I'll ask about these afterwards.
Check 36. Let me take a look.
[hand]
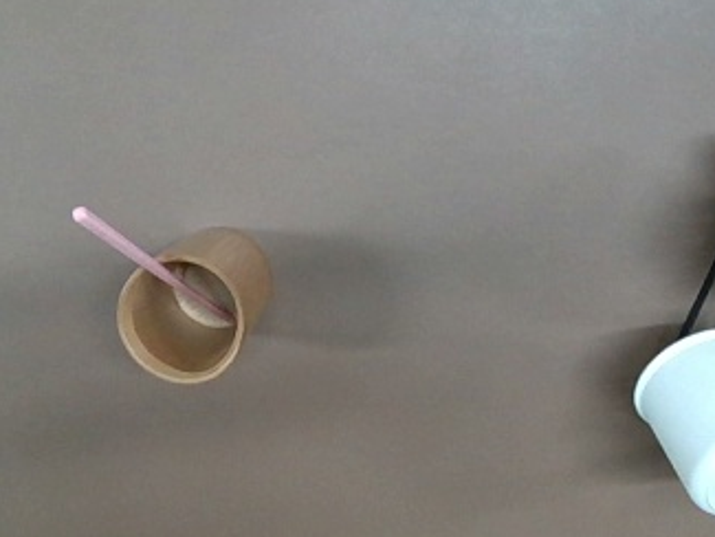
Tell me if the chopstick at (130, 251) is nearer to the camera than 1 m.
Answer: Yes.
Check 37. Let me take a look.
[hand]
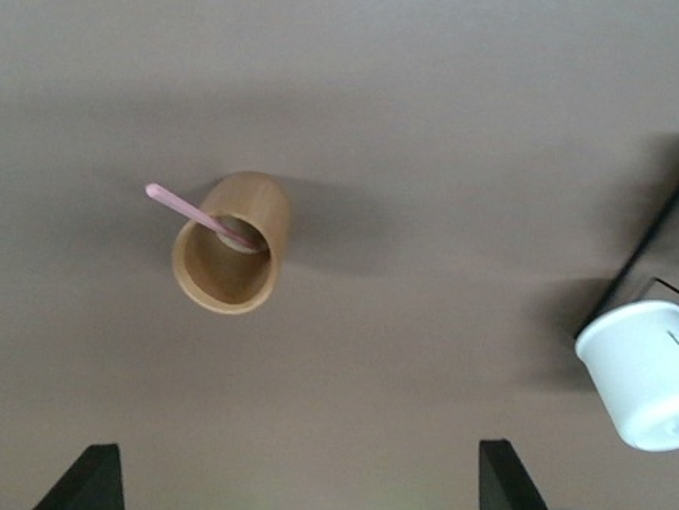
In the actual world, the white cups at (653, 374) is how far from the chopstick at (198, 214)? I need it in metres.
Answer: 0.356
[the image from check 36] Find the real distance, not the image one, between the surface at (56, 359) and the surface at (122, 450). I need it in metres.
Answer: 0.089
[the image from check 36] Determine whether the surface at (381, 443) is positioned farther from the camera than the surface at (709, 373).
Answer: Yes.
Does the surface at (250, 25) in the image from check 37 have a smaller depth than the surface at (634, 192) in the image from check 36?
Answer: Yes.
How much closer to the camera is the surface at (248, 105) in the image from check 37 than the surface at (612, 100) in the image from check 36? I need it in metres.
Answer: 0.081
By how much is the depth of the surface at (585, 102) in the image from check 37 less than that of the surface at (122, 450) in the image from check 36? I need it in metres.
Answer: 0.162
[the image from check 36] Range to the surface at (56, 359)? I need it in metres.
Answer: 0.672
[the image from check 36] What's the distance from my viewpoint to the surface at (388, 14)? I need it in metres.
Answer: 0.607
